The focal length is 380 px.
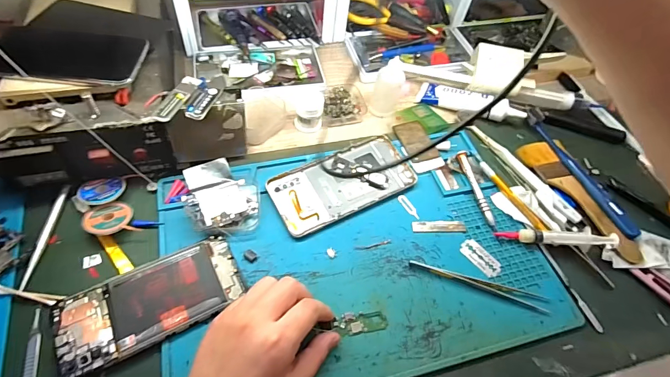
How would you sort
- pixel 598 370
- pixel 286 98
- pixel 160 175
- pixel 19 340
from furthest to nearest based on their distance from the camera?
1. pixel 286 98
2. pixel 160 175
3. pixel 598 370
4. pixel 19 340

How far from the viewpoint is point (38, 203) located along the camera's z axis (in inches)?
14.67

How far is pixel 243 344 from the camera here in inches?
10.62

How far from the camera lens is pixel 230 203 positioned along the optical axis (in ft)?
1.26

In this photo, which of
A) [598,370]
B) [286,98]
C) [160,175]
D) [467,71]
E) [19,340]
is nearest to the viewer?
[19,340]

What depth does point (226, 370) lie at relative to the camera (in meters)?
0.27

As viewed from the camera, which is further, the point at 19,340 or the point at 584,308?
the point at 584,308

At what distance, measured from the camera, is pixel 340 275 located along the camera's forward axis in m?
0.37

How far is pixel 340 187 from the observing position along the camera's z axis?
42.6 centimetres

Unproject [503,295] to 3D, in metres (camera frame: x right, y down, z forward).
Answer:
(0.162, 0.103, 0.381)

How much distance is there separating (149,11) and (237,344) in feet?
1.27

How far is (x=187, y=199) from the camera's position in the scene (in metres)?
0.37

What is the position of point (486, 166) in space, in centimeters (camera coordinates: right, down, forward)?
(17.6, -2.6, 45.4)

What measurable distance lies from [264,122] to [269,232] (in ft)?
0.52

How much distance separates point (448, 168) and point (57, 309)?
1.388 ft

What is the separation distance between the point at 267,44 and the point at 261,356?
0.43m

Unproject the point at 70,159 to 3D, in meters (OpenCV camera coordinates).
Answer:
(-0.261, -0.029, 0.354)

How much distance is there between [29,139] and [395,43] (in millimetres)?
501

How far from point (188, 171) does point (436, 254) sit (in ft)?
0.89

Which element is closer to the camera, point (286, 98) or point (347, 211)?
point (347, 211)

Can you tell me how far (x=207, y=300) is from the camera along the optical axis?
334 millimetres

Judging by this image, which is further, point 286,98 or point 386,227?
point 286,98

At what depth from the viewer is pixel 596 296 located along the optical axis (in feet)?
1.28
